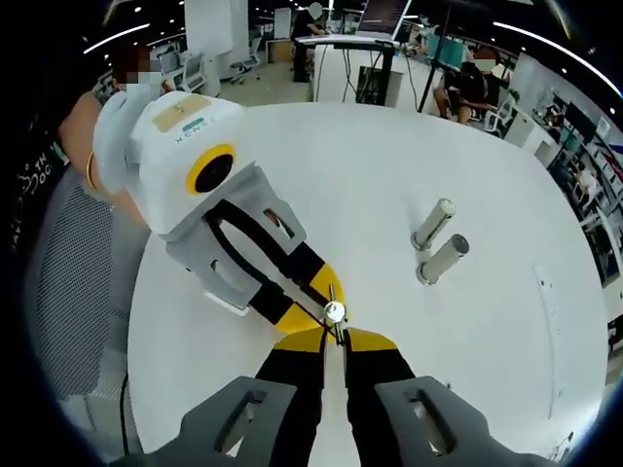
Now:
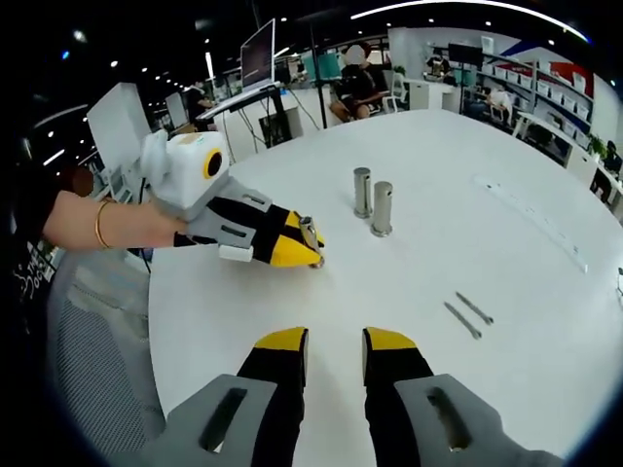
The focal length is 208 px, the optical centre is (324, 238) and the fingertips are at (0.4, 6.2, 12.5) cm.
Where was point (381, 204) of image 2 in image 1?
[446, 258]
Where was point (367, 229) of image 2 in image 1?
[414, 266]
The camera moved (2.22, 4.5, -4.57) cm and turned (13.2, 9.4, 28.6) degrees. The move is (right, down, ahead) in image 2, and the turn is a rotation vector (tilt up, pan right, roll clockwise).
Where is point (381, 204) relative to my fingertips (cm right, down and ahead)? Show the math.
In image 1: (446, 258)
Lens distortion: large, but it has little effect on this depth
Corrected for the turn = (446, 258) rotated by (-13.2, -9.4, -28.6) degrees = (413, 252)
Parallax in y = 252 − 204 = 48 px
Pixels from centre = 252 − 238 = 14 px
Depth = (focal length × move down − pixels from centre × move ahead) ÷ parallax = (208 × 4.5 − 14 × (-4.57)) ÷ 48 = (936 − (-63.98)) ÷ 48 = 999.98 ÷ 48 = 20.8 cm
Right of the camera ≈ 6.0 cm
Down from the camera ≈ -3.6 cm
From the fingertips = (right, down, depth) − fingertips = (6.0, -3.6, 20.8) − (0.4, 6.2, 12.5) = (5.6, -9.8, 8.3) cm
Would the fingertips close on that exact spot? no
